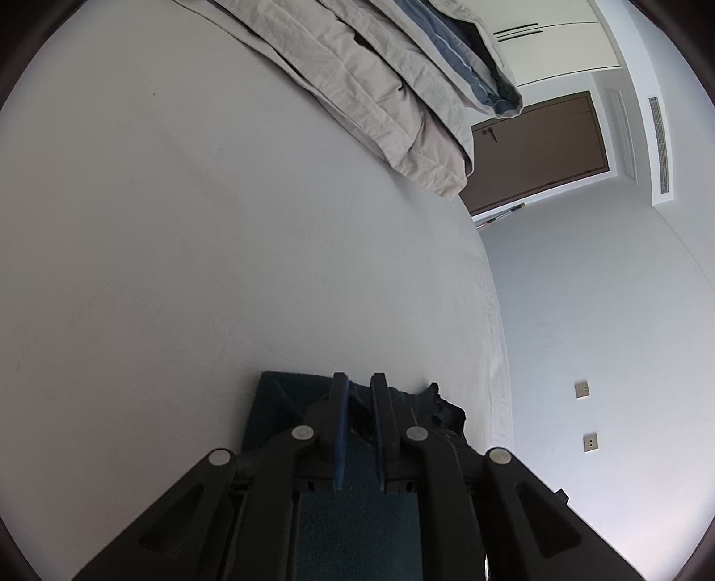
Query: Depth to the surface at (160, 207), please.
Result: 12.0cm or so.
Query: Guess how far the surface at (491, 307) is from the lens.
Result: The camera is 88.8cm from the surface at (491, 307).
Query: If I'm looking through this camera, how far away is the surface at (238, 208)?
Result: The depth is 16.9cm.
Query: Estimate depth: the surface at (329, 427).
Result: The camera is 8.3cm from the surface at (329, 427).
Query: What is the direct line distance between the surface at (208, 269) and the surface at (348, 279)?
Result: Close to 13.4cm.
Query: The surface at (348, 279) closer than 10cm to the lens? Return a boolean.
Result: False
